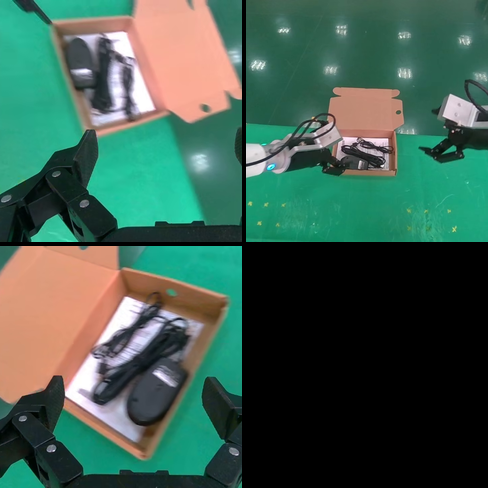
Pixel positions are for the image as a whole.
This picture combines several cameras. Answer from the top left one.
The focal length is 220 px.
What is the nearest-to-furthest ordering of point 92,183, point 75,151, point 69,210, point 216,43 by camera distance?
point 69,210, point 75,151, point 92,183, point 216,43

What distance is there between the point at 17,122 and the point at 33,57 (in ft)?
0.47

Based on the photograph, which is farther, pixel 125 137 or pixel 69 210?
pixel 125 137

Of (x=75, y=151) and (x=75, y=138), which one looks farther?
(x=75, y=138)

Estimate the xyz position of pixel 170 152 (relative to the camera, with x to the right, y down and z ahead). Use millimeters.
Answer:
(113, 73, 489)

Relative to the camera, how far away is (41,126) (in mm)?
441

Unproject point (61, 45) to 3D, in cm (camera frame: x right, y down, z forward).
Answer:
(-12.5, -16.2, 49.2)

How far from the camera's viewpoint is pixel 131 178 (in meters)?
0.45

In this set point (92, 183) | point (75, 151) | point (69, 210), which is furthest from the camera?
point (92, 183)

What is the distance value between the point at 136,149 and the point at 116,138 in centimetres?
4.8

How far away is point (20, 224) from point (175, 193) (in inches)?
16.67

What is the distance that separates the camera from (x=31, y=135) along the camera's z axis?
16.95 inches

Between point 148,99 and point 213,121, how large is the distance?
187 mm

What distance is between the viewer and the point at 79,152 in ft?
0.40

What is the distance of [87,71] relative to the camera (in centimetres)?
46.4

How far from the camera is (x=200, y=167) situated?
49.6 centimetres

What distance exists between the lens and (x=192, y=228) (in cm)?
6.6

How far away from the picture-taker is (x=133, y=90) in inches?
19.90

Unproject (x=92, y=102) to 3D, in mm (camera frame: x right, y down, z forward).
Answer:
(-57, -40, 475)

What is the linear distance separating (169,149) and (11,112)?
324mm

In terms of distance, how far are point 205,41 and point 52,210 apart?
21.95 inches

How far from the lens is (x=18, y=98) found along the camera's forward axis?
44.5 cm
